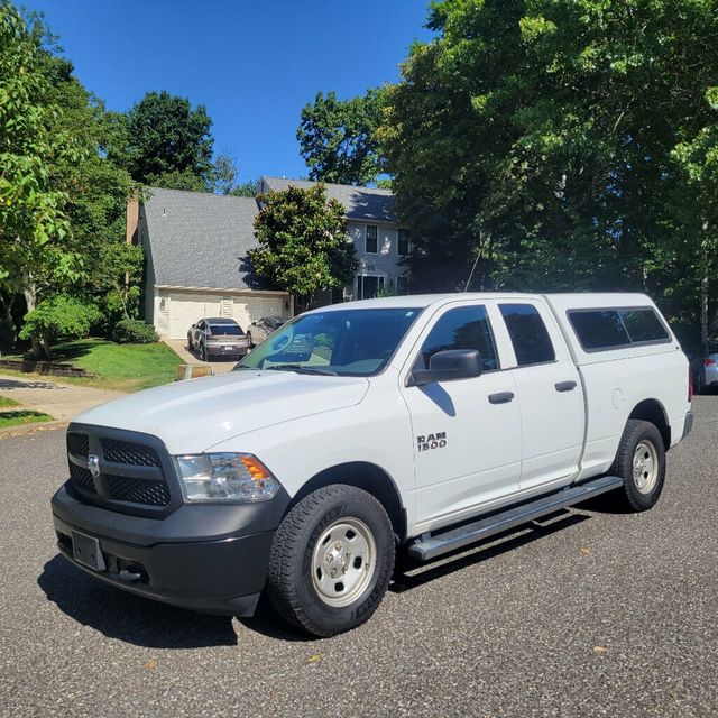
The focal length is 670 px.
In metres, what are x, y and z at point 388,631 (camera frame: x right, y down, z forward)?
(0.16, 1.51, 3.69)

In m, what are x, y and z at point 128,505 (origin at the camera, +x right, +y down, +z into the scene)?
(-1.21, 0.77, 3.48)

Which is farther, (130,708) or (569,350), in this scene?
(569,350)

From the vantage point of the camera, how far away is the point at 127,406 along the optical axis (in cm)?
389

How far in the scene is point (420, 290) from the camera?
37.8 m

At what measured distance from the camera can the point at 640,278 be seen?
77.5 ft

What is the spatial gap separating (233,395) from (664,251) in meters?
18.3

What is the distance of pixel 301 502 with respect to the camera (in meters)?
3.52

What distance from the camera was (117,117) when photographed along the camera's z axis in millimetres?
31859

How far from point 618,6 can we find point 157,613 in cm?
1865

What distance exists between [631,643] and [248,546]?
2.07 meters

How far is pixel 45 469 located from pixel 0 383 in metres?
12.4

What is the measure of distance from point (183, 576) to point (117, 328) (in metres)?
29.7

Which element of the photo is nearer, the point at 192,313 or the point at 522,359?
the point at 522,359

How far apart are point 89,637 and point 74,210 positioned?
24071 millimetres

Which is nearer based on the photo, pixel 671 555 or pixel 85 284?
pixel 671 555

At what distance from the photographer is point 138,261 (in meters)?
34.7

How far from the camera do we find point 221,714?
2906mm

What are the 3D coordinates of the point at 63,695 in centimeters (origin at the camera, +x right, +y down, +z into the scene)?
(-136, 155, 306)

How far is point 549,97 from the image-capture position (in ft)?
68.6

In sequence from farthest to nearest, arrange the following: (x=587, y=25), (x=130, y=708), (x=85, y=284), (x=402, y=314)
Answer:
(x=85, y=284), (x=587, y=25), (x=402, y=314), (x=130, y=708)

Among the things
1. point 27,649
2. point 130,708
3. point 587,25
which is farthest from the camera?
point 587,25

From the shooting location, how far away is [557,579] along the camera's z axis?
439 cm
